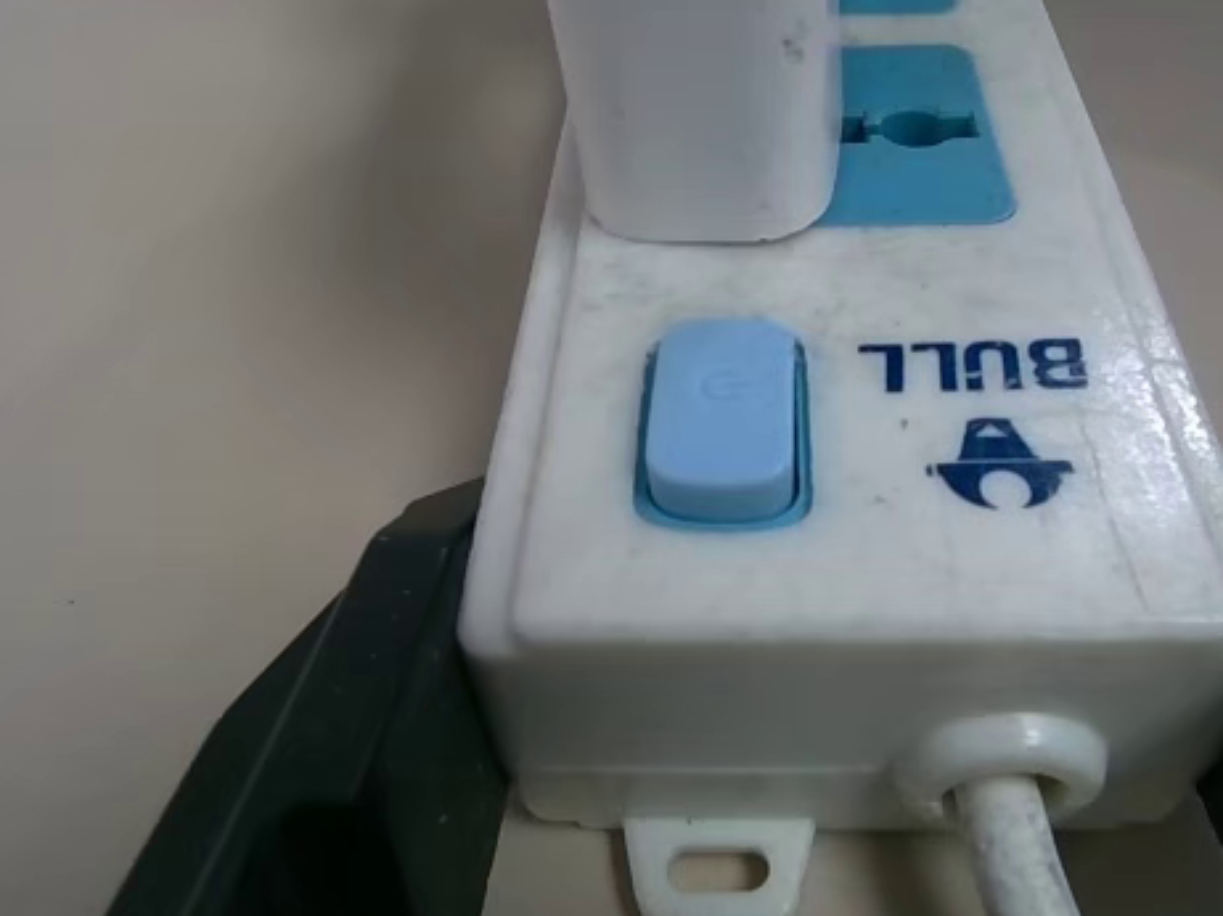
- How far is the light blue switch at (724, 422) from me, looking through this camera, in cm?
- 7.6 cm.
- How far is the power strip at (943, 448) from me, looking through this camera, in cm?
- 7.9 cm.
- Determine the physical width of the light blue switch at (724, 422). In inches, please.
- 0.4 in.
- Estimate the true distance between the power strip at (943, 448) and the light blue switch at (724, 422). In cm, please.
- 1.7 cm.
